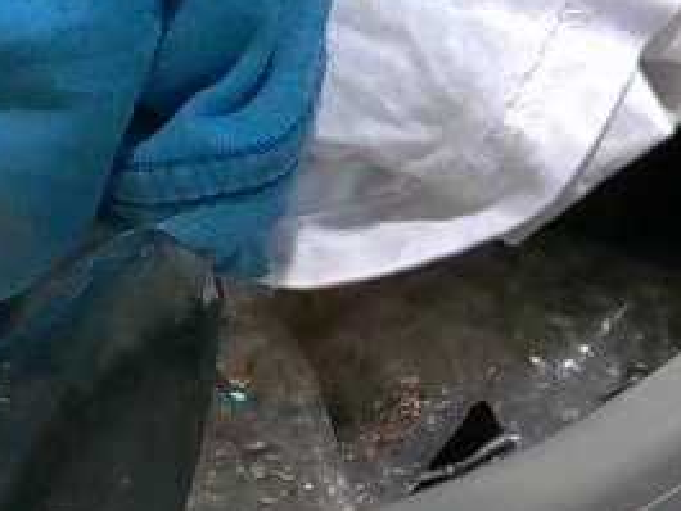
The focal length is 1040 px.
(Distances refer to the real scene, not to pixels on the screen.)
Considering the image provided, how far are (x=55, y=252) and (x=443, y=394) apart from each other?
0.328 ft

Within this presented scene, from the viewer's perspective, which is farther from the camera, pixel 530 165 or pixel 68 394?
pixel 530 165

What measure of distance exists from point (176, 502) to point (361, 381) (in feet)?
0.44

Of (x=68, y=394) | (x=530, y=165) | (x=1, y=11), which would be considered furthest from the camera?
(x=530, y=165)

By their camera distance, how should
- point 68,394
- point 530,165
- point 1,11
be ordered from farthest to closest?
point 530,165, point 1,11, point 68,394

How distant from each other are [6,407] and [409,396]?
0.539 feet

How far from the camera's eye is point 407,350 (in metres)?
0.23

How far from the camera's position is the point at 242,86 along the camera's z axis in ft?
0.52

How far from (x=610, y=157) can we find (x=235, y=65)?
0.224ft

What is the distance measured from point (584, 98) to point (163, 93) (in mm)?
69

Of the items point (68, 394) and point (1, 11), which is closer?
point (68, 394)

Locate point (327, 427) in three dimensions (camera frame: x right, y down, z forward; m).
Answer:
(-0.002, 0.037, 0.219)

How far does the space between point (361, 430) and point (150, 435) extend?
0.464 feet

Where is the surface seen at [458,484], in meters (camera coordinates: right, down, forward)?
(0.019, 0.036, 0.159)

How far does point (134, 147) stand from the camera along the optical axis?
0.514 feet

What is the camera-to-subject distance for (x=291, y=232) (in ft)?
0.62

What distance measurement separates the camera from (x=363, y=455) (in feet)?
0.73

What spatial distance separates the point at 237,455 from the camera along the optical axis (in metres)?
0.21

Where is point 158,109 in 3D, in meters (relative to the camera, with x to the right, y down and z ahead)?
(-0.026, -0.021, 0.157)

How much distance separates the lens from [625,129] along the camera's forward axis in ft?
0.58

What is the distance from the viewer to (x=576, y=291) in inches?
9.48

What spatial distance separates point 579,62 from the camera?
0.17 meters
